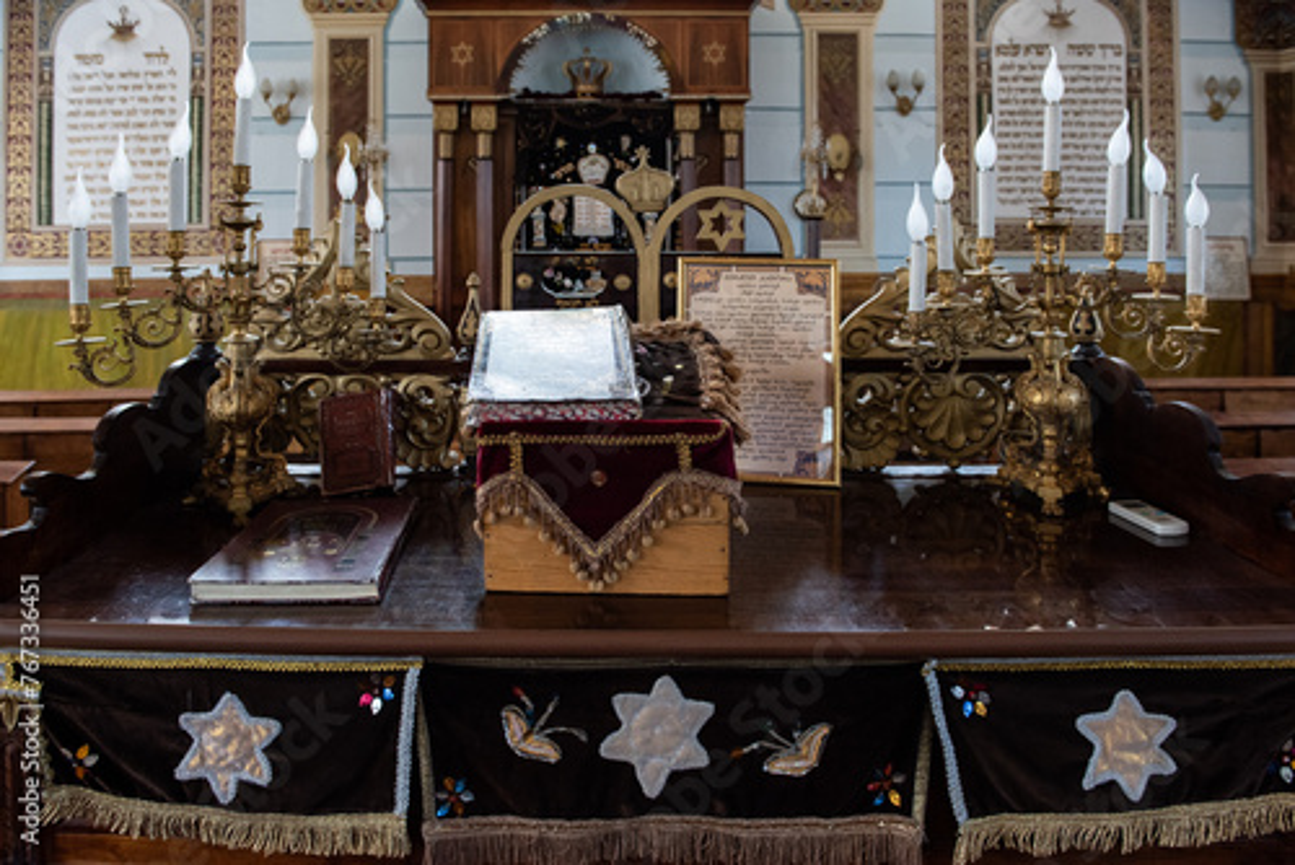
Tell me how far it is between the red velvet cloth seen at 604,462 and the velvet cloth fringe seen at 622,534.
Answer: 0.3 ft
Give an estimate of the distance between the embroidered star of david seen at 659,734 and the small closed book seen at 309,552.
Answer: 1.8 ft
Checking: how far is the velvet cloth fringe seen at 622,534 from my camera right now?
Answer: 6.3 ft
quick q: the embroidered star of david seen at 659,734 under 10 ft from the cam? Write 1 for yes and 0 for no.
Answer: 1
Give me the direct distance from the point at 376,630 to the point at 361,306.
Answer: 2.8 ft
